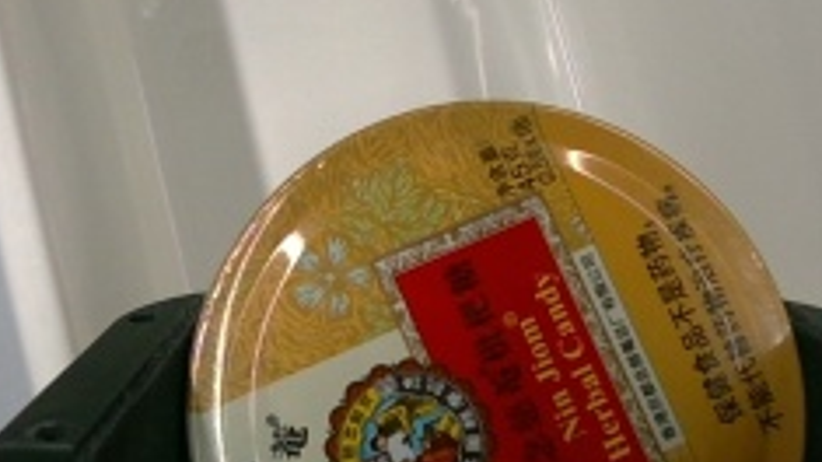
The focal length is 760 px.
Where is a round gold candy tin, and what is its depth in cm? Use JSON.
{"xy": [498, 404], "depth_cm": 8.0}
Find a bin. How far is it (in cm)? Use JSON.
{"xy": [404, 22], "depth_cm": 27.2}
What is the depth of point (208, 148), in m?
0.256
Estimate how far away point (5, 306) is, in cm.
24.1
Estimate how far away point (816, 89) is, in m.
0.194
